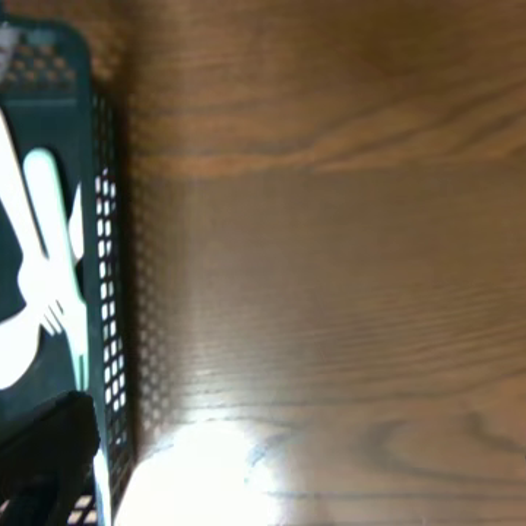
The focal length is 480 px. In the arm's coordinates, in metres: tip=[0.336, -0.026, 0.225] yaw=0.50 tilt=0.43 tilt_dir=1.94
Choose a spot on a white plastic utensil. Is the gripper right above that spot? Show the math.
White plastic utensil: at (40, 167)
Where the gripper would land: (290, 310)
Error right in the picture ≈ -0.169 m
Error up in the picture ≈ 0.097 m
Picture right, in the arm's axes = (cos(yaw), sin(yaw)) = (cos(0.50), sin(0.50)) = (0.878, 0.479)
Picture up, in the arm's axes = (-sin(yaw), cos(yaw)) = (-0.479, 0.878)
Move = error right × picture right + error up × picture up = -0.169 × (0.878, 0.479) + 0.097 × (-0.479, 0.878) = (-0.195, 0.004) m
Target = tip + move = (0.336, -0.026) + (-0.195, 0.004) = (0.141, -0.022) m
Length of the move = √((-0.195)² + 0.004²) = 0.195 m
Lined up (within 0.02 m)? 0.195 ≥ 0.02, so no
